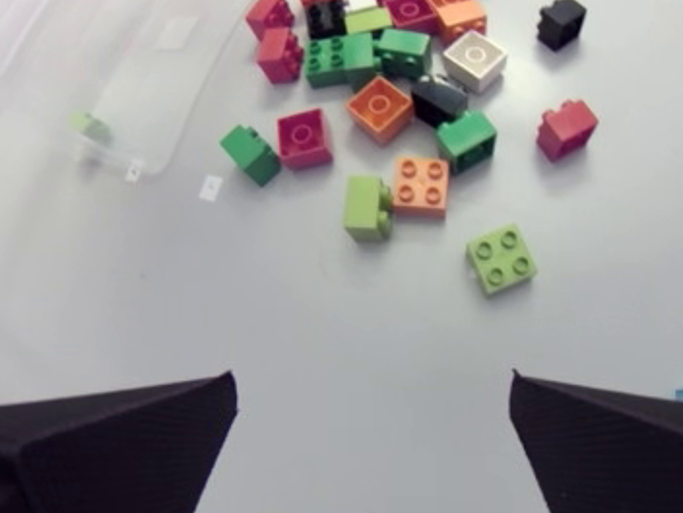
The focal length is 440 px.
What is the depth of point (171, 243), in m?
0.301
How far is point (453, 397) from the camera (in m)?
0.249
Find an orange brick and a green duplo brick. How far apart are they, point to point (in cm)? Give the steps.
Orange brick: pixel (422, 175), depth ~ 25.7 cm
Green duplo brick: pixel (464, 136), depth ~ 24.4 cm
Gap in the image plane ~ 3.2 cm
Depth gap = 25.7 - 24.4 = 1.3 cm
Distance = sqrt(gap in the image plane**2 + depth gap**2) = sqrt(3.2**2 + 1.3**2) = 3.5 cm
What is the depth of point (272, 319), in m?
0.277
